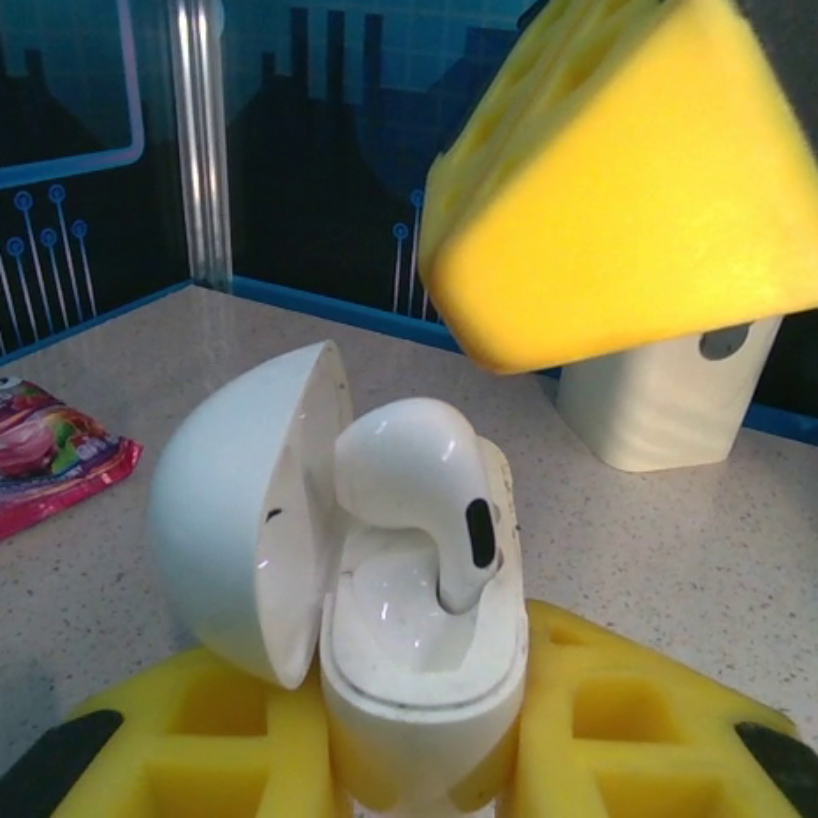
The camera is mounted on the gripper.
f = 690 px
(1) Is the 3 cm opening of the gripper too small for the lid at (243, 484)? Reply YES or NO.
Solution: NO
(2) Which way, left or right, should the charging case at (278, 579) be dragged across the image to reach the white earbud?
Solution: right
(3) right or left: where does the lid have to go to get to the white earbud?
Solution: right
